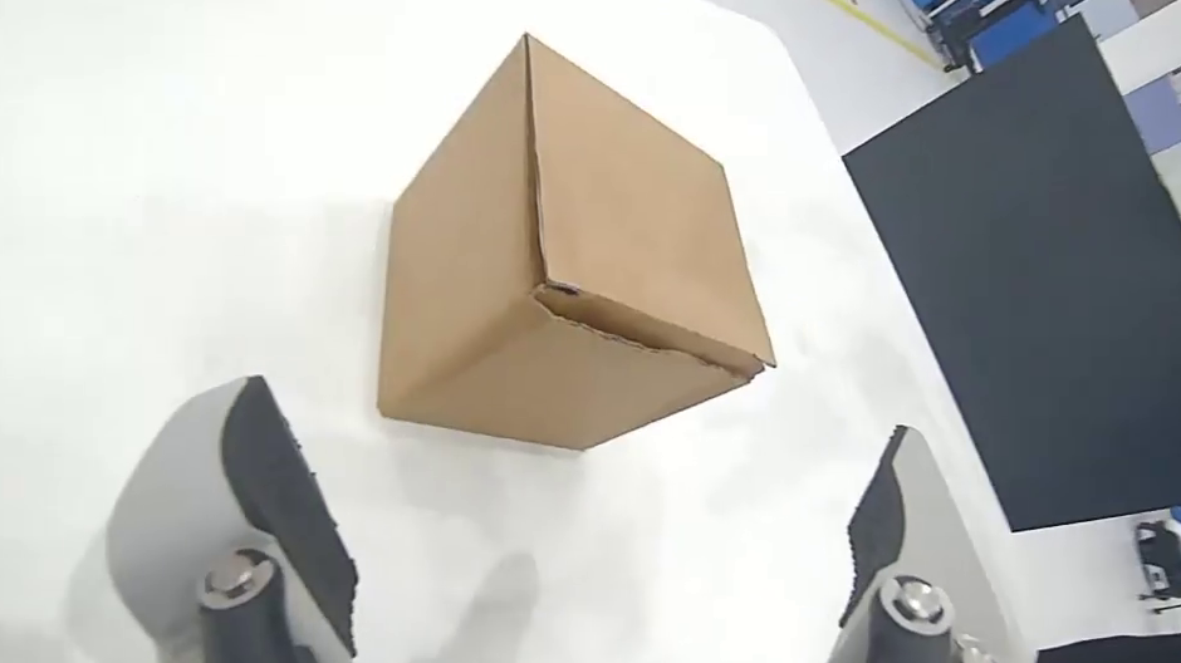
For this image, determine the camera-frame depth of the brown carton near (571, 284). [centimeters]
Roughly 13.1 cm from the viewpoint.
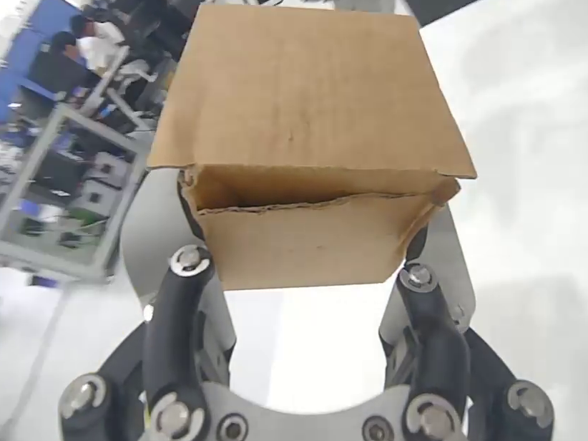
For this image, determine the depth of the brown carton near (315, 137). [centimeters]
Roughly 9.3 cm from the viewpoint.
